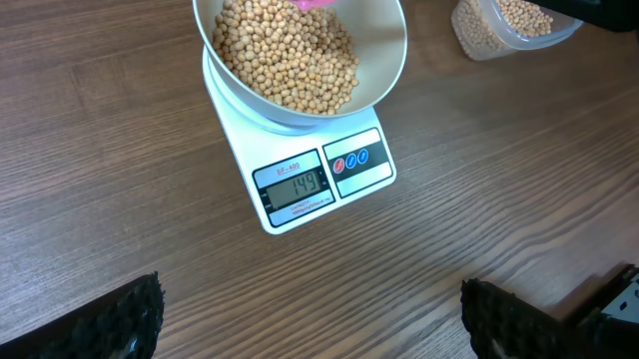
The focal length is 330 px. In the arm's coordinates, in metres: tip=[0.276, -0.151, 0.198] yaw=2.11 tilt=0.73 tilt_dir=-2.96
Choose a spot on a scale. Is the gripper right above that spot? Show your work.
Scale: pixel (345, 184)
Going straight down, the gripper lands at: (248, 264)
Offset right in the picture: about 0.089 m
Offset up in the picture: about 0.077 m
Picture right, in the arm's axes = (cos(yaw), sin(yaw)) = (cos(2.11), sin(2.11)) = (-0.513, 0.858)
Picture up, in the arm's axes = (-sin(yaw), cos(yaw)) = (-0.858, -0.513)
Move = offset right * picture right + offset up * picture up = 0.089 * (-0.513, 0.858) + 0.077 * (-0.858, -0.513) = (-0.112, 0.037) m
Goal = tip + move = (0.276, -0.151) + (-0.112, 0.037) = (0.164, -0.114) m
Distance to move = sqrt((-0.112)^2 + 0.037^2) = 0.118 m
Lined up (within 0.02 m)? 0.118 >= 0.02, so no
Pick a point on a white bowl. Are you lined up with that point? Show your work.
White bowl: pixel (383, 69)
Going straight down, the gripper lands at: (248, 264)
Offset right in the picture: about 0.096 m
Offset up in the picture: about 0.165 m
Picture right, in the arm's axes = (cos(yaw), sin(yaw)) = (cos(2.11), sin(2.11)) = (-0.513, 0.858)
Picture up, in the arm's axes = (-sin(yaw), cos(yaw)) = (-0.858, -0.513)
Move = offset right * picture right + offset up * picture up = 0.096 * (-0.513, 0.858) + 0.165 * (-0.858, -0.513) = (-0.191, -0.002) m
Goal = tip + move = (0.276, -0.151) + (-0.191, -0.002) = (0.085, -0.153) m
Distance to move = sqrt((-0.191)^2 + (-0.002)^2) = 0.191 m
Lined up (within 0.02 m)? 0.191 >= 0.02, so no
